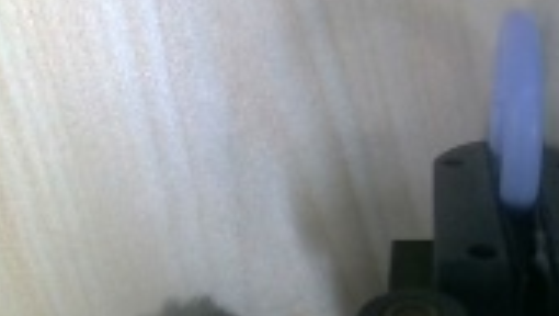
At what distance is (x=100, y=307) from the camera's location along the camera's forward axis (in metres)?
0.137

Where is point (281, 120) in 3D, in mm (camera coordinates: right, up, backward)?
(1, 6, -115)

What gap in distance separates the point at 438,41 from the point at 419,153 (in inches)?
0.69

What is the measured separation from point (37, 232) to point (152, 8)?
0.047 meters

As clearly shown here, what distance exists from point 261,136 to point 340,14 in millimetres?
23

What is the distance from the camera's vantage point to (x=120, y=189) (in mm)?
129

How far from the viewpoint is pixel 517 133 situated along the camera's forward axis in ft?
0.256

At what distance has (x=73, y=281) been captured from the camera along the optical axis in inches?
5.42

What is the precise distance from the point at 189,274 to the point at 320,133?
3.6 cm

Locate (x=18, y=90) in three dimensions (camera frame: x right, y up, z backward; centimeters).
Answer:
(-4.2, 1.1, -13.1)

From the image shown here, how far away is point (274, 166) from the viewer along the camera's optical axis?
4.63 inches

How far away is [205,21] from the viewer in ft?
0.378

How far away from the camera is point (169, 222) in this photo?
5.01 inches

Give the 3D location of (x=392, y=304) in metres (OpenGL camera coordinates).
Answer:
(0.011, -0.015, -0.071)

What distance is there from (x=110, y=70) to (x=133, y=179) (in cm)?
1.8

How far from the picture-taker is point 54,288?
14.0cm

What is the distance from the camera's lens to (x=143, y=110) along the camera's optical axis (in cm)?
12.3

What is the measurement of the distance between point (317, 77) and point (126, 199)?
4.0 centimetres
